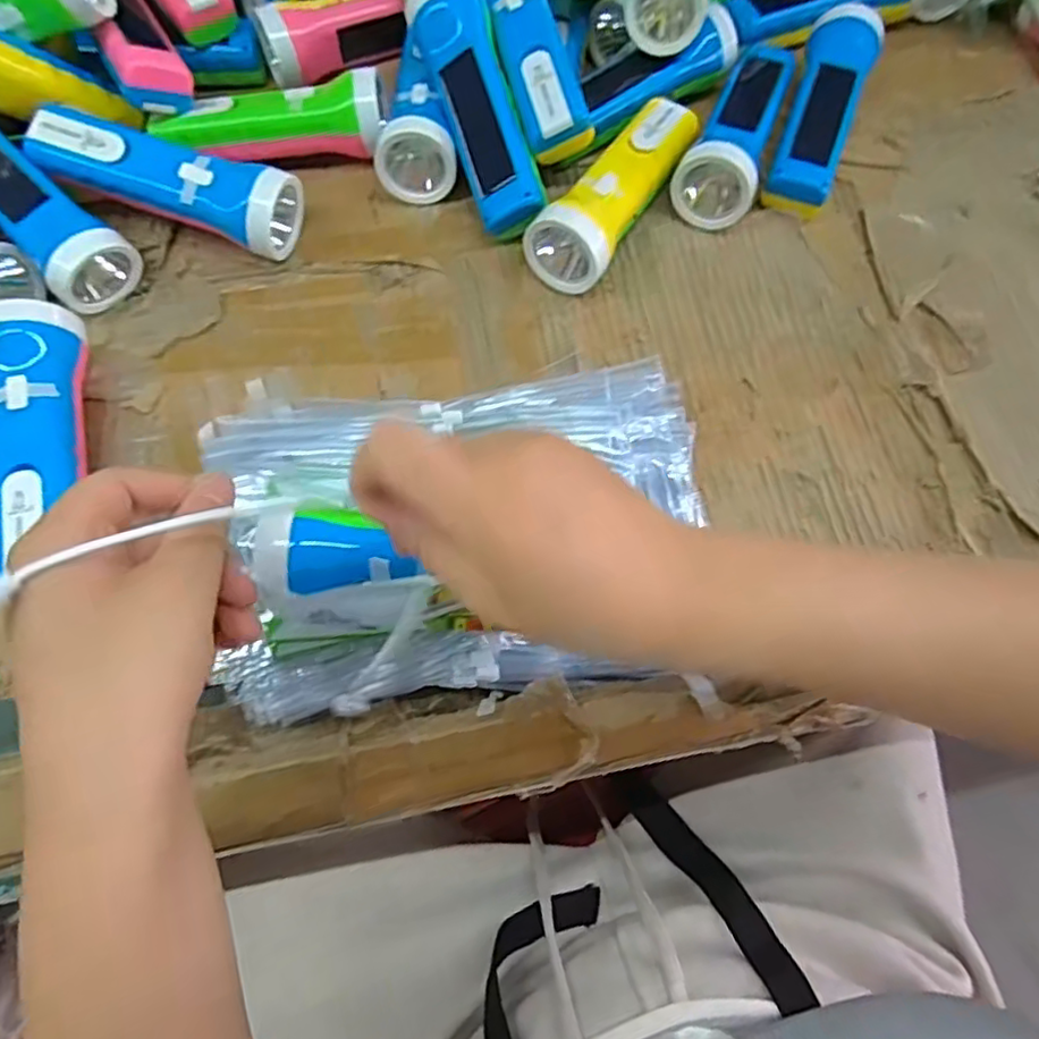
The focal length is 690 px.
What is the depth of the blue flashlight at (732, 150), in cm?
48.1
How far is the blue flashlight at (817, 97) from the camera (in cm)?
49.0
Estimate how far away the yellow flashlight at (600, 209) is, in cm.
45.5
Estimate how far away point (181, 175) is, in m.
0.416
